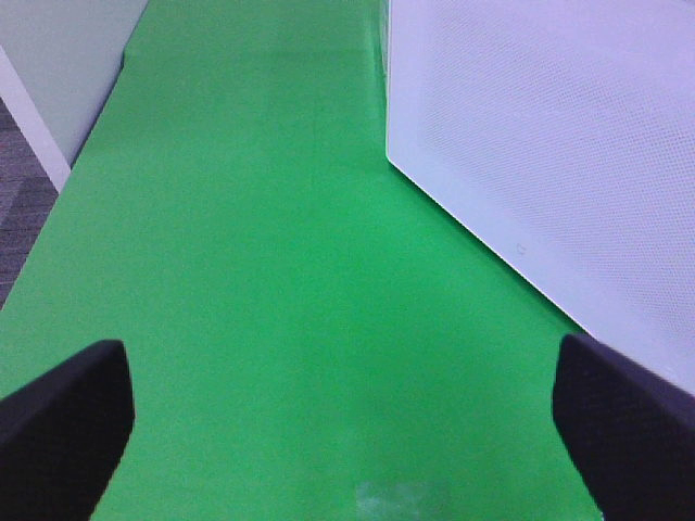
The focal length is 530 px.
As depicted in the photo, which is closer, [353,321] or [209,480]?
[209,480]

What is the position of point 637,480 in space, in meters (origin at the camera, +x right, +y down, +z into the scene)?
(0.050, 0.042, 0.093)

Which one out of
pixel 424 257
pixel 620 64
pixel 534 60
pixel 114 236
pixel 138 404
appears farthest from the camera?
pixel 114 236

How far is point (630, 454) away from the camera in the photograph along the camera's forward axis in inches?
3.73

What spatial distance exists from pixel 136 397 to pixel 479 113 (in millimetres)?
333

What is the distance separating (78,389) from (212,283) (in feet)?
1.246

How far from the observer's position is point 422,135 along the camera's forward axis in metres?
0.489

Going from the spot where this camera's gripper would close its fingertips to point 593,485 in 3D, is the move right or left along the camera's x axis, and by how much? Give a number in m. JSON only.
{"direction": "right", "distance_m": 0.049}

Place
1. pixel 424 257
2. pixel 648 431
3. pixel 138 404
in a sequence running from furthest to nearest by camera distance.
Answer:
pixel 424 257 > pixel 138 404 > pixel 648 431

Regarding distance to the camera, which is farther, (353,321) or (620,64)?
(353,321)

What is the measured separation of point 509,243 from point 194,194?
1.036 feet

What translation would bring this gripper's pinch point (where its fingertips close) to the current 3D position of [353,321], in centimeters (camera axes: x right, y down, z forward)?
(0.7, 3.7, 31.4)

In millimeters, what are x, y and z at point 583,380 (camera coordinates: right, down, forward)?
(48, 29, 109)

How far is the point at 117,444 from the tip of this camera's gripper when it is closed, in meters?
0.050

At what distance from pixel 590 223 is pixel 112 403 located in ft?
1.078

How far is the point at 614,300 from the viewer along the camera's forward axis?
0.370 m

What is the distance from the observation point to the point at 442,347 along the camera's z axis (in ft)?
1.357

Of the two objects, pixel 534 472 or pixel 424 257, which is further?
pixel 424 257

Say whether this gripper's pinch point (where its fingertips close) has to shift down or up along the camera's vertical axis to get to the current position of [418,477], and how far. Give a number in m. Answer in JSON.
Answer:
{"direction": "down", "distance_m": 0.123}

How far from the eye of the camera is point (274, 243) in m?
0.501

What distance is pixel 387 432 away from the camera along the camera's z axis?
369mm

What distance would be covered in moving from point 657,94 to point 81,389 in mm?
296

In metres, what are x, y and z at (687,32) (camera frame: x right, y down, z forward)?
(0.161, -0.096, 0.254)

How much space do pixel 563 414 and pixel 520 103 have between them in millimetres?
289

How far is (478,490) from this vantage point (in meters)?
0.341

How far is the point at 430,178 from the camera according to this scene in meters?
0.508

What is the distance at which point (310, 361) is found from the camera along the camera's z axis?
411mm
